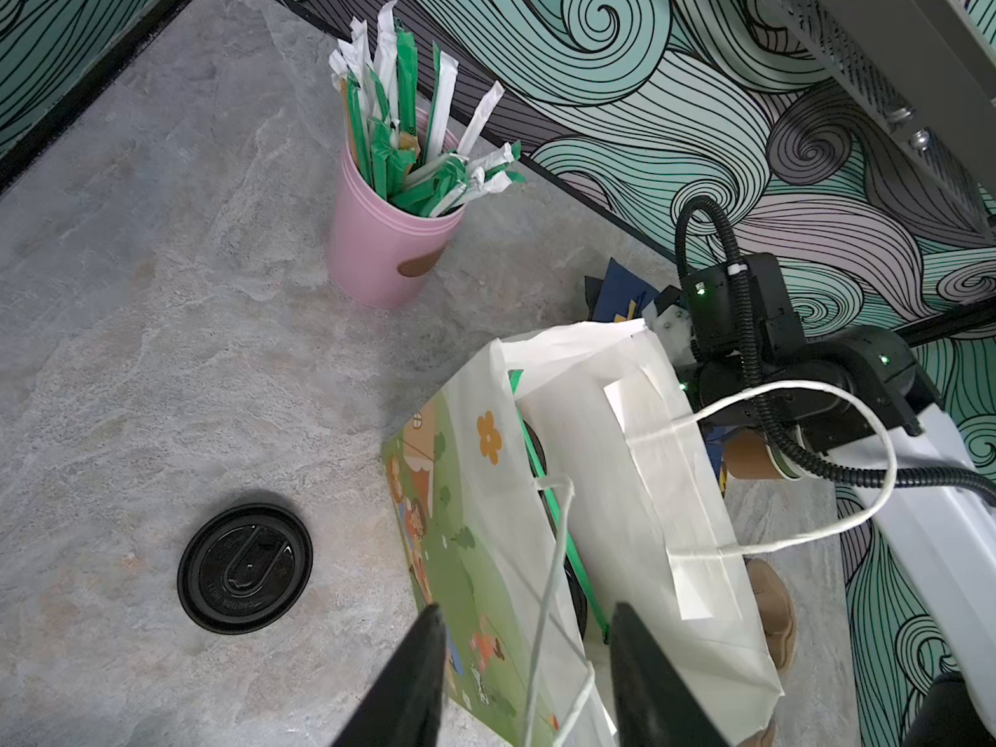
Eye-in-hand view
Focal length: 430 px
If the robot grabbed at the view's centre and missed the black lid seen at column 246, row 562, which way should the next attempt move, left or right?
left

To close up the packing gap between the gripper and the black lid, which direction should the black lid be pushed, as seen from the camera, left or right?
right

